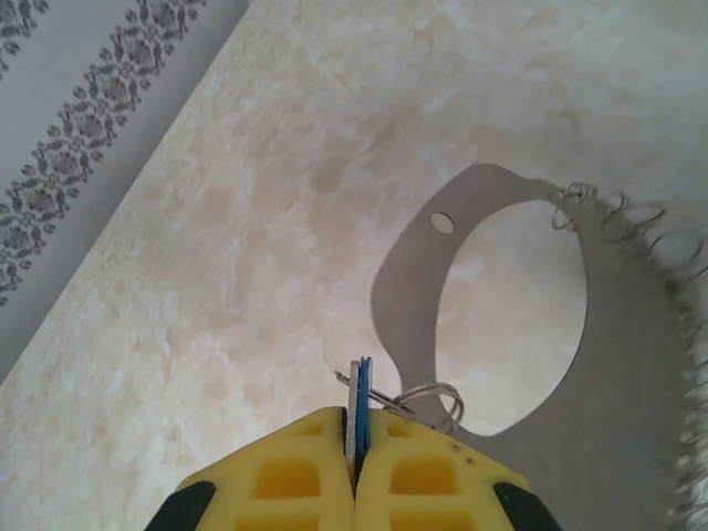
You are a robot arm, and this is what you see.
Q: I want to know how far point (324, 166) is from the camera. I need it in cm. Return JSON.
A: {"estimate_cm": 36.3}
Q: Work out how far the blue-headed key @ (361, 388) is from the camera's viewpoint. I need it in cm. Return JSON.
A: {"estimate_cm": 8.8}
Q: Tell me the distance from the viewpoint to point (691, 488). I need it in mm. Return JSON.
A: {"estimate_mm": 161}
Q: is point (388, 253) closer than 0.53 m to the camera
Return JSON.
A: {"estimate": true}
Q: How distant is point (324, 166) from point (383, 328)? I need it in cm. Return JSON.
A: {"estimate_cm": 16.0}
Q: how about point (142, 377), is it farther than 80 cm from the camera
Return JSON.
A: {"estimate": false}
